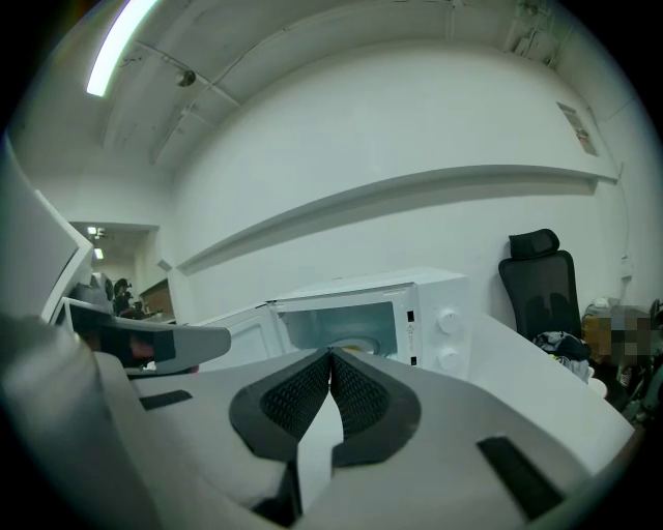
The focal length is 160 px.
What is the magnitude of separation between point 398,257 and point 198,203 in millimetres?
1955

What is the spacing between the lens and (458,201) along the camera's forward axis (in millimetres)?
746

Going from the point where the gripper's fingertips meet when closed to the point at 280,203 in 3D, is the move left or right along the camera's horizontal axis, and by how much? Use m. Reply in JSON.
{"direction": "left", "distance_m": 0.340}

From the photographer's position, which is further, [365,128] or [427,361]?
[365,128]

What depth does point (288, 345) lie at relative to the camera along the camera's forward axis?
394 mm

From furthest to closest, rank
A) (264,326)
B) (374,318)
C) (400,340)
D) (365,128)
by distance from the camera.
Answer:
(365,128) > (374,318) > (264,326) > (400,340)

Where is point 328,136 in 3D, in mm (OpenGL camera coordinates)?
(-23, 852, -834)

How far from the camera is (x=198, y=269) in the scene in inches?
61.59

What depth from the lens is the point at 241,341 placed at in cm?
28.8

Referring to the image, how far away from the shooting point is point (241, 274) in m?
1.30

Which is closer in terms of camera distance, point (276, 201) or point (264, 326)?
point (264, 326)

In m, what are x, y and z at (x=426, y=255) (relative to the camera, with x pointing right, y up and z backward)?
(0.546, 0.076, -0.834)

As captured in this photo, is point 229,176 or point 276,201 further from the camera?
point 229,176

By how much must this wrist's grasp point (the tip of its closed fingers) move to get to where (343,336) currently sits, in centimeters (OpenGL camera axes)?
(4.7, -20.3, -44.7)

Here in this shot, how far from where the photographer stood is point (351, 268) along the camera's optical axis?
3.216ft

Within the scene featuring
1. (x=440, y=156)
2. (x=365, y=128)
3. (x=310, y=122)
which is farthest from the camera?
(x=310, y=122)

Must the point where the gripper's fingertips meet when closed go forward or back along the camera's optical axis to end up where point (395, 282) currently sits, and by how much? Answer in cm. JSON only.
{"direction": "forward", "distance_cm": 18.2}

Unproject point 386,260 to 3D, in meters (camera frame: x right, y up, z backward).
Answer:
(0.325, 0.047, -0.907)

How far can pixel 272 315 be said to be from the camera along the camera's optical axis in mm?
370

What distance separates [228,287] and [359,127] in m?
1.72

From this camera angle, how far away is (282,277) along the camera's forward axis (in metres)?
1.15

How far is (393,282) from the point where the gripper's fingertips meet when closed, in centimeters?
22.3

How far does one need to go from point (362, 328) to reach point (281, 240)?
87.1 cm

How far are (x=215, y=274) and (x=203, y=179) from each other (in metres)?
1.04

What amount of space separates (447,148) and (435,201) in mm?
319

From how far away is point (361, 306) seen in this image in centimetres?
57.6

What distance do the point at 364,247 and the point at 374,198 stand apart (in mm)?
318
